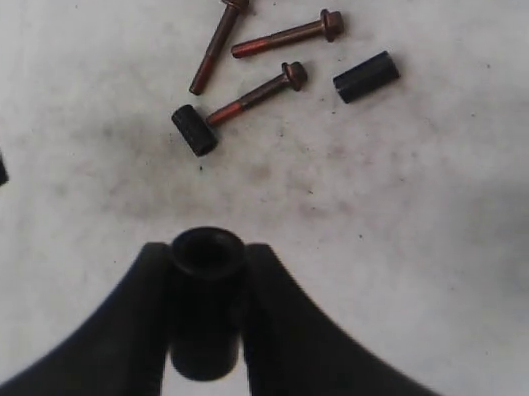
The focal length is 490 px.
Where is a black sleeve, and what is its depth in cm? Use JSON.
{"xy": [207, 309], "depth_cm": 10.6}
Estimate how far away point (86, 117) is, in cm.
39.1
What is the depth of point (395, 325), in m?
0.282
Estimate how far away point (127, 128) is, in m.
0.373
